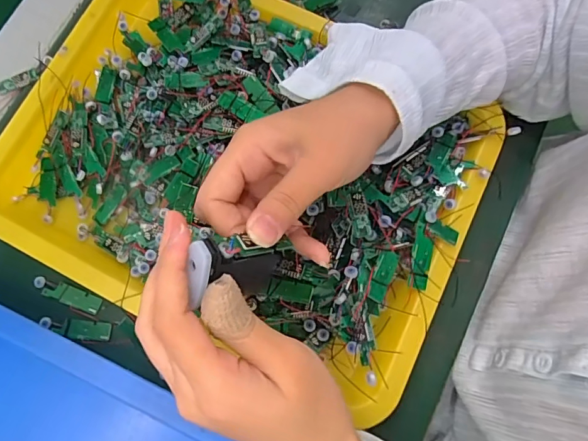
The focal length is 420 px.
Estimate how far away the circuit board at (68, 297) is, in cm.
31.6
